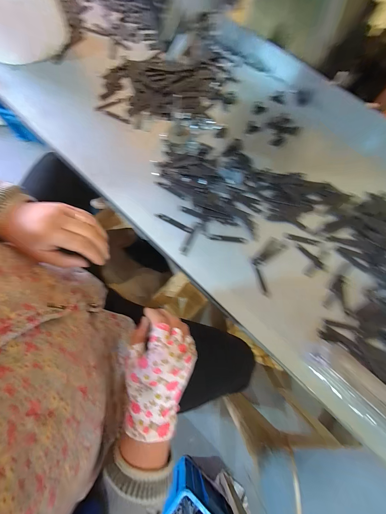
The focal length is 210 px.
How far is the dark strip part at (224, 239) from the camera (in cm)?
30.2
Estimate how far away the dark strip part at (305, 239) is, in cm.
30.9
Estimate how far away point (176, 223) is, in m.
0.304
